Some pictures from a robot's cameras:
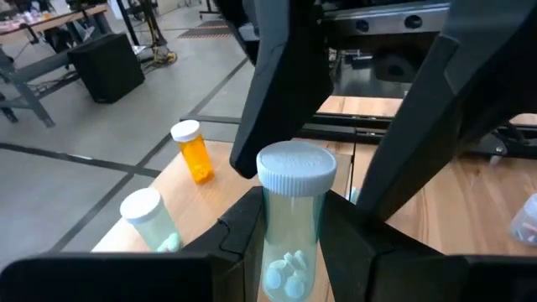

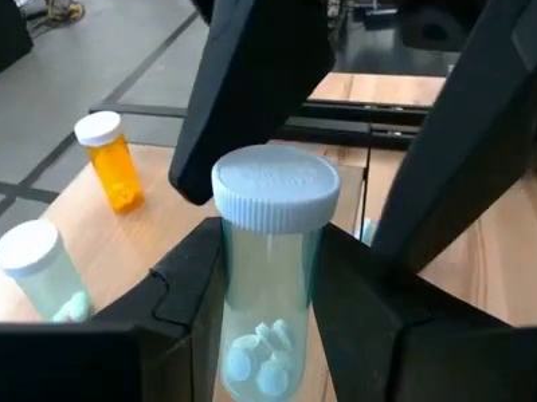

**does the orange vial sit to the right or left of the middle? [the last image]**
Left.

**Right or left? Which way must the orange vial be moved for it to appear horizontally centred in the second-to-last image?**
Right.

